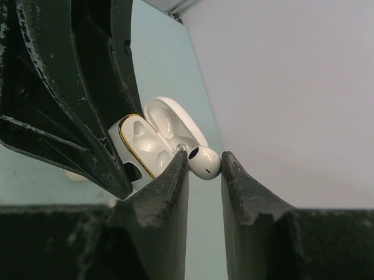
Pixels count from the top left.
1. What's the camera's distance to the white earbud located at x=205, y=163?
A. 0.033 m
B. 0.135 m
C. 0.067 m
B
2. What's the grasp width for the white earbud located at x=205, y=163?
0.017 m
